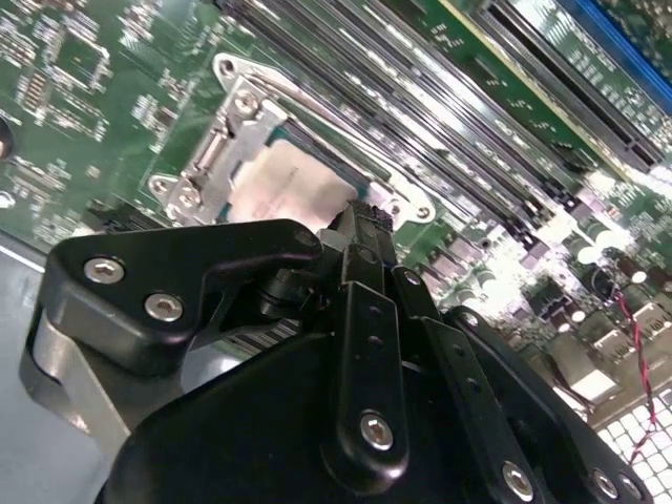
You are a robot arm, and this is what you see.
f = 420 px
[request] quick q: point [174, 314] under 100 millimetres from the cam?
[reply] yes
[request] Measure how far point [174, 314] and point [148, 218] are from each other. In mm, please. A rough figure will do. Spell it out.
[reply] one hundred twenty-three millimetres
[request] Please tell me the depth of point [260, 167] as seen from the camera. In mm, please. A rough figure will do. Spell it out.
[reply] one hundred fifty-nine millimetres
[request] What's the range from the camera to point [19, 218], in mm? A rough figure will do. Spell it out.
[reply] one hundred eighty-one millimetres
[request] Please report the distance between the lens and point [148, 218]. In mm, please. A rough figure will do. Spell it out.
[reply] one hundred seventy-eight millimetres
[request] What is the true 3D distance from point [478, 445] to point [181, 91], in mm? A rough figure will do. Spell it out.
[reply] one hundred forty-nine millimetres
